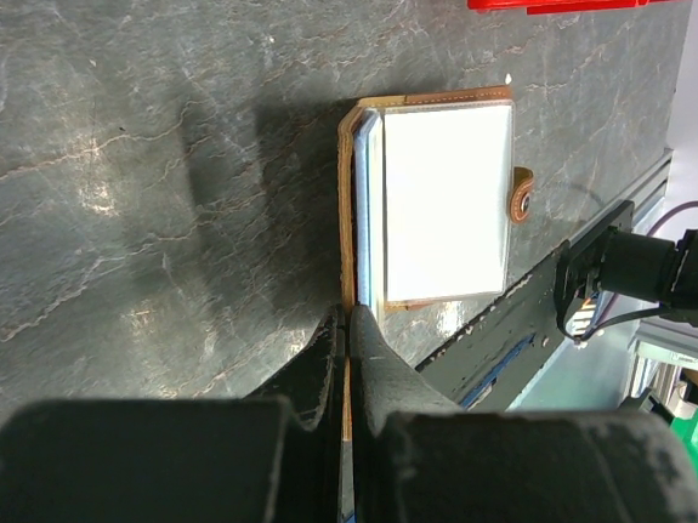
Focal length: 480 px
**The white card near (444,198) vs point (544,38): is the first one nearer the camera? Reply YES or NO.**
YES

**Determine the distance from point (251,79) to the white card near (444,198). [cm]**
I'd say 8.0 centimeters.

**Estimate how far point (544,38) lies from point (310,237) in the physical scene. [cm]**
Best guess: 22.2 centimeters.

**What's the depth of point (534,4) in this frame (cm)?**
Roughly 18.9 centimeters from the viewpoint.

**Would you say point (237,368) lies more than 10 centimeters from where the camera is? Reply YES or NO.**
YES

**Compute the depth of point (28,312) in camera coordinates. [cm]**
Depth: 12.5 centimeters.

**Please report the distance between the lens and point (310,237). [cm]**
Close to 19.2 centimeters.

